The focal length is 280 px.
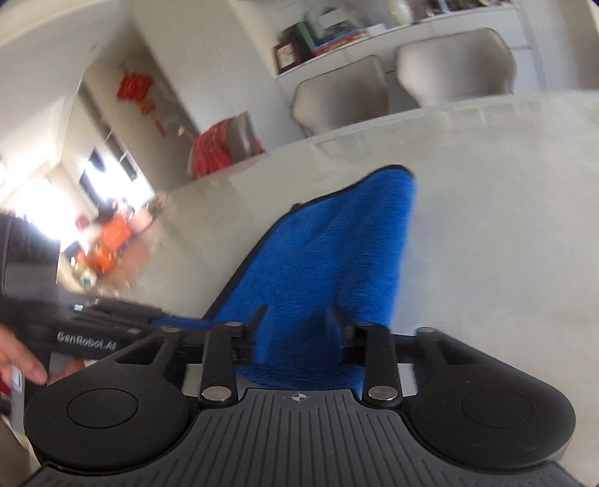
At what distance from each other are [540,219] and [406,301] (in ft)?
0.413

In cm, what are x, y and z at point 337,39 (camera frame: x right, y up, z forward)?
(18.7, 107.4, 114.6)

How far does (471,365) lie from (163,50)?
85.36 inches

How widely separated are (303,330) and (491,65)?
1.068 metres

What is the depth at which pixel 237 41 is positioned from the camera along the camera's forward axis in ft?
3.962

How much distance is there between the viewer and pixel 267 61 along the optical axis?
127.0 cm

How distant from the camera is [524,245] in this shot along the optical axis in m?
0.148

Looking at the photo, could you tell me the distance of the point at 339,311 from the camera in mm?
124

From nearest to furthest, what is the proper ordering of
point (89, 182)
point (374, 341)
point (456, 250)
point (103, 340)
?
point (374, 341), point (103, 340), point (456, 250), point (89, 182)

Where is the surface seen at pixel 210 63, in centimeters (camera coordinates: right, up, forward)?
(-55.0, 111.7, 137.5)

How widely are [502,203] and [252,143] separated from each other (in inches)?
43.75

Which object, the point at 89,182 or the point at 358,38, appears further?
the point at 89,182

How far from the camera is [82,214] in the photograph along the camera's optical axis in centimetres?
421.0

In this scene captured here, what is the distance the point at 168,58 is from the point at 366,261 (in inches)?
80.77

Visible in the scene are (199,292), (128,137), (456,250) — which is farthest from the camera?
(128,137)

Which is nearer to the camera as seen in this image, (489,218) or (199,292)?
(489,218)

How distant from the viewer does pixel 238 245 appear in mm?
352

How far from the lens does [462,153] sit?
0.274 metres

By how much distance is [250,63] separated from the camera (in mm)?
1289

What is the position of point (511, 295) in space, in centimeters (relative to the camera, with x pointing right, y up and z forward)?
(12.4, -2.8, 13.0)

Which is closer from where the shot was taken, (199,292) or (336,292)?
(336,292)

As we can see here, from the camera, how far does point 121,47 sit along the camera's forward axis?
78.36 inches

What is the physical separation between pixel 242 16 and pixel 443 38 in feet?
3.445
